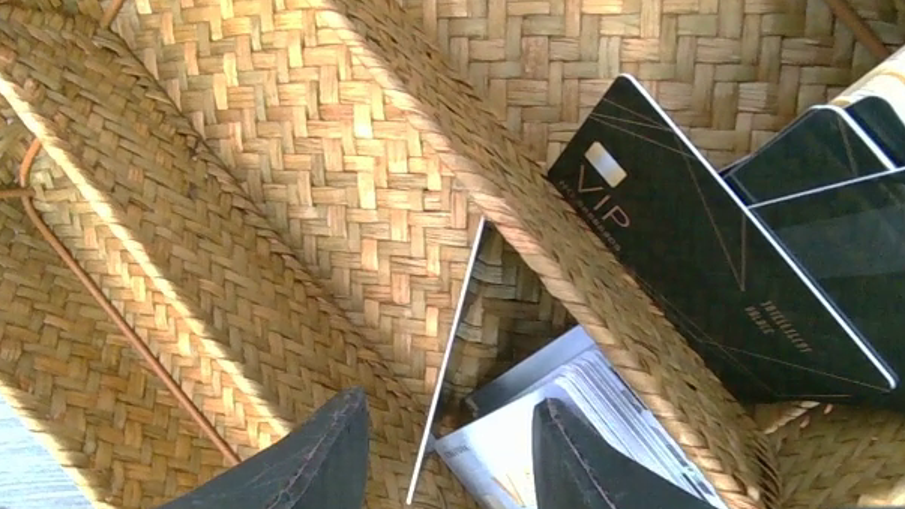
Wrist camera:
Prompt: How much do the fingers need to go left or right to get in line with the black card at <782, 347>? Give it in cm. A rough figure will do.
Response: The lateral shift required before the jaws line up with the black card at <782, 347> is 8 cm right.

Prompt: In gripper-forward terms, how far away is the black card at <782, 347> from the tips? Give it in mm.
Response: Along the gripper's pointing direction, the black card at <782, 347> lies ahead of the fingertips by 11 mm.

